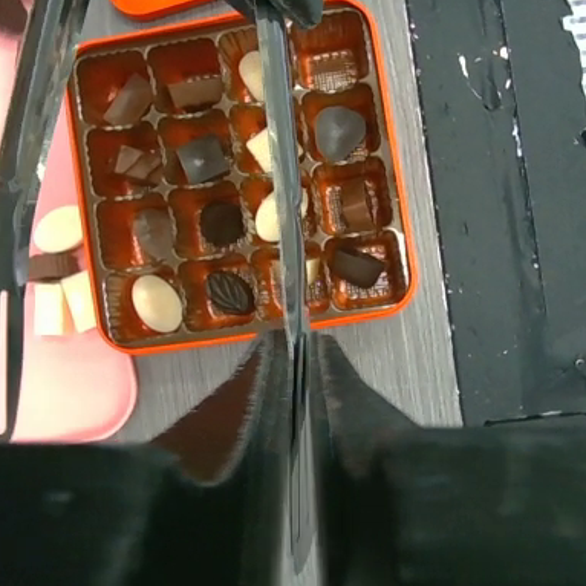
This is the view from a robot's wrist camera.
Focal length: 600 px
What's the z-distance of the dark chocolate at (227, 289) from the camera?

14.7 in.

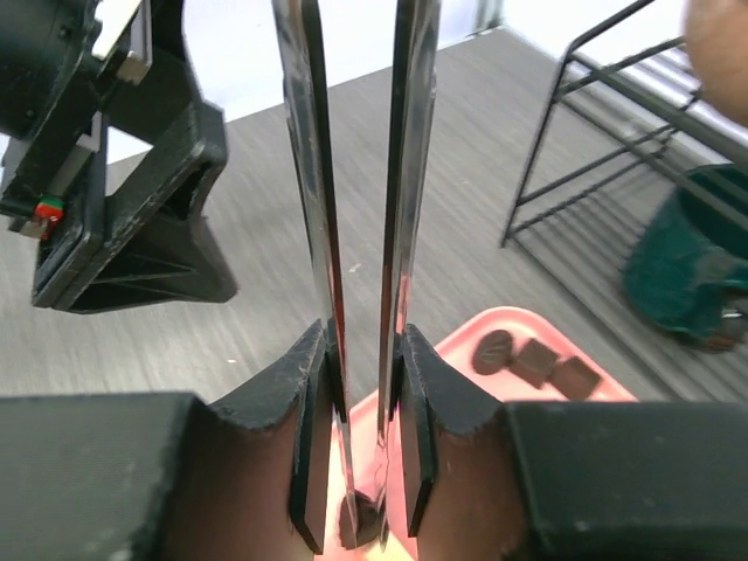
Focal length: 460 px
What's the z-distance of the chocolate at (492, 355) from the camera?

12.1 in.

